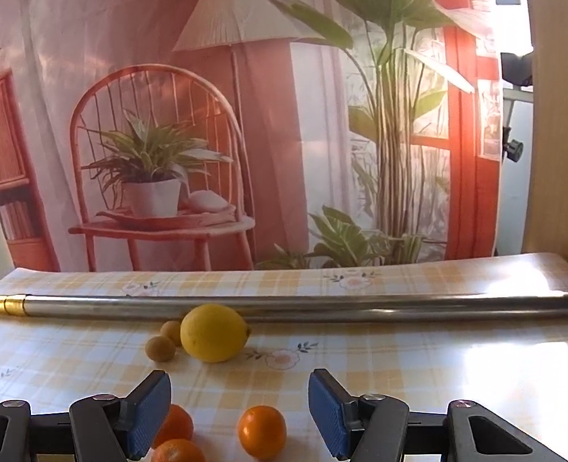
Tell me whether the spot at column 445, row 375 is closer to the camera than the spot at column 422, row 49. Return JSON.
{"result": true}
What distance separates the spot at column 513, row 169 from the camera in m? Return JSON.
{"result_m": 0.860}
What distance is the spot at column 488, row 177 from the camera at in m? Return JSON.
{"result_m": 0.719}
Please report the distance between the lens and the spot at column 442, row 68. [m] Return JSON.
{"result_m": 0.671}
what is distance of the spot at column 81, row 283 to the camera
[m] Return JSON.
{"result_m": 0.564}
